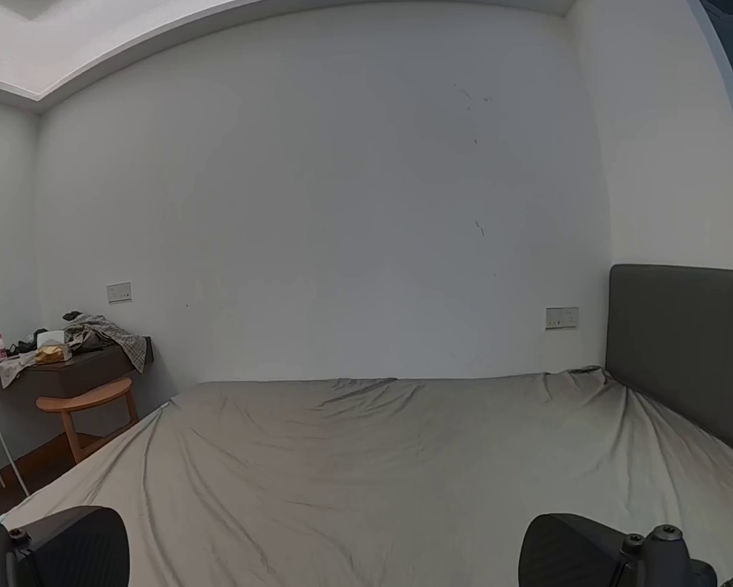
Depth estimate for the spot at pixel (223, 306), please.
1.53 m

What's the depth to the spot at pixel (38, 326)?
1.53 m

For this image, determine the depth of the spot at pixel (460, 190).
1.45 m

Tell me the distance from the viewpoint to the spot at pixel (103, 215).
1.53 m

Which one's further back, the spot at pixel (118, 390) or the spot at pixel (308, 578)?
the spot at pixel (118, 390)

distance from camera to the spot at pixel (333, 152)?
1.47 m

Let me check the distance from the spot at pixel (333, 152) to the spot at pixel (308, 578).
1.50 m

